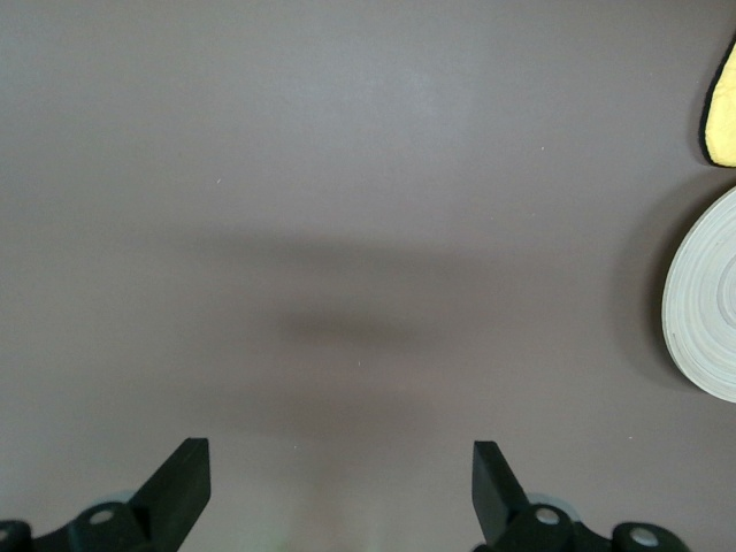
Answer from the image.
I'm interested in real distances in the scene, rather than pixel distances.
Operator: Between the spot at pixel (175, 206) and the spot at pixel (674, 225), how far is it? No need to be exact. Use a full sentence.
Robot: The vector from the spot at pixel (674, 225) to the spot at pixel (175, 206) has a length of 59 centimetres.
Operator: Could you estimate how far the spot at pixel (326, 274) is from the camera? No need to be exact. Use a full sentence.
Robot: In this image, the depth of the spot at pixel (326, 274) is roughly 53 centimetres.
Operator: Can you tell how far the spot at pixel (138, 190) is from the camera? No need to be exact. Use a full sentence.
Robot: From the lens, the spot at pixel (138, 190) is about 51 centimetres away.
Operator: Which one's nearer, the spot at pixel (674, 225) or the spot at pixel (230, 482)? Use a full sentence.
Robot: Checking the spot at pixel (674, 225) against the spot at pixel (230, 482), the one with less depth is the spot at pixel (674, 225).
